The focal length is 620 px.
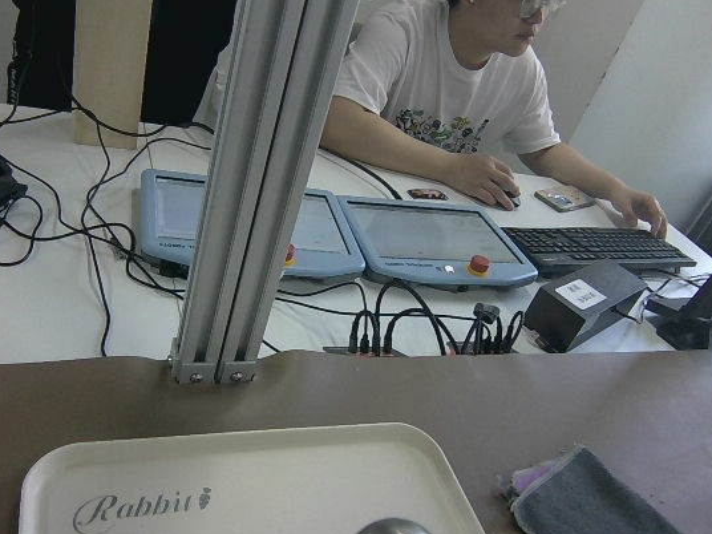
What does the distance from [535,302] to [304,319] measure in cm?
35.5

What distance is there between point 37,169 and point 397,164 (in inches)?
25.77

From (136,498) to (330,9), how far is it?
0.33m

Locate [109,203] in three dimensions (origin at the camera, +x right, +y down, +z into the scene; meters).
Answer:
(-0.344, -0.088, 0.863)

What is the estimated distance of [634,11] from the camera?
2032 mm

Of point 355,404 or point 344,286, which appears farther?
point 344,286

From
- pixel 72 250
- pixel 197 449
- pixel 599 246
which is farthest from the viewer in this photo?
pixel 599 246

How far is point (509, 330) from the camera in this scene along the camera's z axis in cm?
79.3

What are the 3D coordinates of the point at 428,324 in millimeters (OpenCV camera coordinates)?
(98, 79, 839)

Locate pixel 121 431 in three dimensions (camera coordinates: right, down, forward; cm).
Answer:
(-16.9, 11.9, 44.1)

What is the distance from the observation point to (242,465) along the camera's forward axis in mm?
449

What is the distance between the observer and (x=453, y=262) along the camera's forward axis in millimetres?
955

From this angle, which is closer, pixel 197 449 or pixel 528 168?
pixel 197 449

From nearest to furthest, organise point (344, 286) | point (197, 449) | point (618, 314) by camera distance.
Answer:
point (197, 449), point (344, 286), point (618, 314)

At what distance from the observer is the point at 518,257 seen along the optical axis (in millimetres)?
1031

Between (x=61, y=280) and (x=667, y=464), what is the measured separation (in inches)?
26.57

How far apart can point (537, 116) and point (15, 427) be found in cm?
136.6

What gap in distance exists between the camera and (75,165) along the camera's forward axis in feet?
3.02

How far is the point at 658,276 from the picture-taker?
1.22m

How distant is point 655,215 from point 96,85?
3.759 feet

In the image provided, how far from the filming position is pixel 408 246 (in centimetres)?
96.3

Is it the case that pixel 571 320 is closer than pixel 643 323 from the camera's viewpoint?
Yes

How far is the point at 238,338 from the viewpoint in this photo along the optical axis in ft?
1.59
